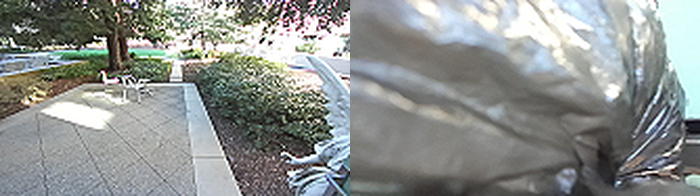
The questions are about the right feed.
<question>Determine whether the trash bag at pixel (x=505, y=105) is positioned at a distance of less than 5 centimeters from the camera.</question>
<answer>no</answer>
<question>Can you tell how far the spot at pixel (x=448, y=155) is from the camera?</question>
<answer>6.0 centimeters</answer>
<question>whats closer to the camera the spot at pixel (x=640, y=142) or the spot at pixel (x=474, y=136)</question>
<answer>the spot at pixel (x=474, y=136)</answer>
<question>Please determine how far apart the spot at pixel (x=640, y=142) and the trash bag at pixel (x=505, y=105) are.</question>
<answer>12.1 centimeters</answer>
